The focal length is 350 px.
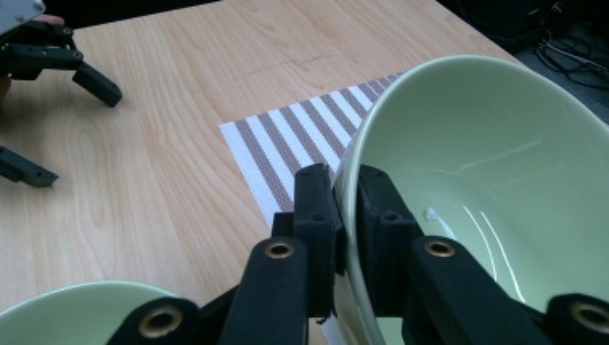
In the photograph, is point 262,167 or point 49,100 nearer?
point 262,167

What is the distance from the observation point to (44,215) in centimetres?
26.2

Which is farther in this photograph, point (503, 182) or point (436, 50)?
point (436, 50)

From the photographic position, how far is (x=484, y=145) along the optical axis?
0.14 meters

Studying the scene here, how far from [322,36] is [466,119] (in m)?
0.32

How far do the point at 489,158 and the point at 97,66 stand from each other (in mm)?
380

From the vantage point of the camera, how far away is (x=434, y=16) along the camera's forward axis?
0.46m

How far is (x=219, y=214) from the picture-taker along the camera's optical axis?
27.1 centimetres

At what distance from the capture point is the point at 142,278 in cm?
23.9

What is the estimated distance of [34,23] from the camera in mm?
276

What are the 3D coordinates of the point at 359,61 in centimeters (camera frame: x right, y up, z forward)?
(6.2, 12.6, 39.4)

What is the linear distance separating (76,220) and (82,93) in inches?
5.69

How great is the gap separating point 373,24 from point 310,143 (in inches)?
8.62

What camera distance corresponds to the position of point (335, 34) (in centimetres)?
42.2

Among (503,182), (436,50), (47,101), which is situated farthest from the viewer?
(436,50)

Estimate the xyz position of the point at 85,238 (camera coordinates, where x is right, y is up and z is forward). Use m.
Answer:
(-0.157, -0.047, 0.253)

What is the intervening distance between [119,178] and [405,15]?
39.7cm

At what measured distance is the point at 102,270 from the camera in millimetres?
240

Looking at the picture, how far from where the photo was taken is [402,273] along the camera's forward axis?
0.07 m

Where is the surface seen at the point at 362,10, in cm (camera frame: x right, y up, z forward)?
(7.7, 21.6, 45.9)

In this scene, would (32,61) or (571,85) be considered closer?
(32,61)

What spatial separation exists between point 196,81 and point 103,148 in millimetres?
112

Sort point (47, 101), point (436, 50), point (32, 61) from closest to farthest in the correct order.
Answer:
point (32, 61), point (47, 101), point (436, 50)
